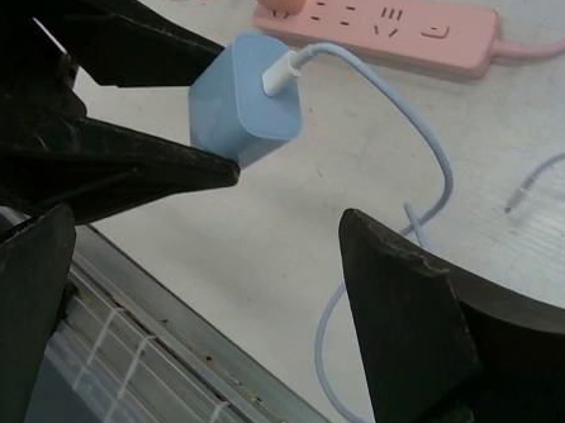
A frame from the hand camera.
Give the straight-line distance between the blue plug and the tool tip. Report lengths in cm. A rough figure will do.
Distance from the claw tips to the blue plug is estimated at 4 cm.
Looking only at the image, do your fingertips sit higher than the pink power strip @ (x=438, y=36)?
No.
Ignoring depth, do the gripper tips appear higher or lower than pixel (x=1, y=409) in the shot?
The gripper tips are higher in the shot.
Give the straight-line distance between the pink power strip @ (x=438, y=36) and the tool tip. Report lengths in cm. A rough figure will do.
Distance from the claw tips to the pink power strip is estimated at 27 cm.
